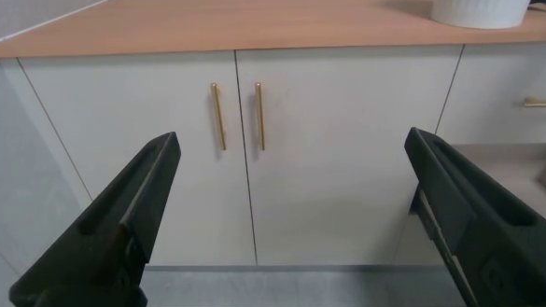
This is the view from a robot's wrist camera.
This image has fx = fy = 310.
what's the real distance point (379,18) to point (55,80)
64.1 cm
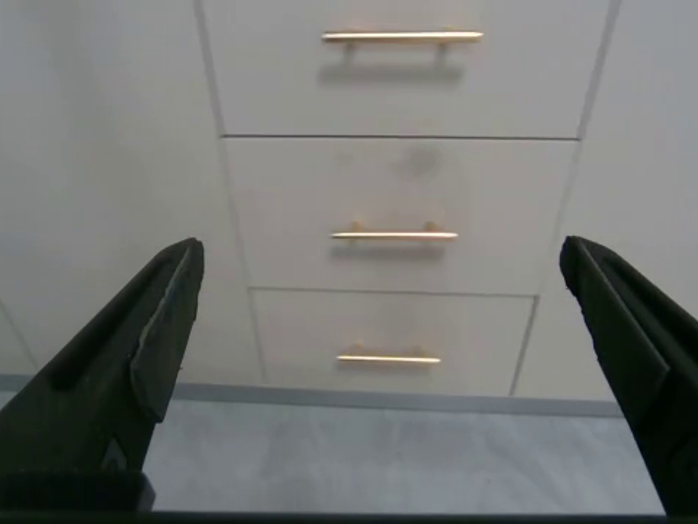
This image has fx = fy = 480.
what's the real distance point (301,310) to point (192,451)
32.1 cm
